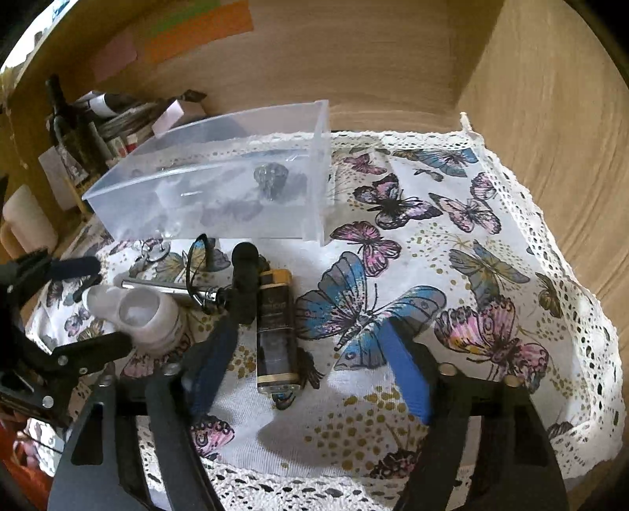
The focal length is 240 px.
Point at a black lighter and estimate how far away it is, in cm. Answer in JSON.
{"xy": [278, 373], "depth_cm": 11.4}
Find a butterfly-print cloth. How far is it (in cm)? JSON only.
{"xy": [440, 242], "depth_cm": 16.4}
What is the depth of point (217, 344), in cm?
8.4
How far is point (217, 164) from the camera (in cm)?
14.4
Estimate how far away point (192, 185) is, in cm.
15.8
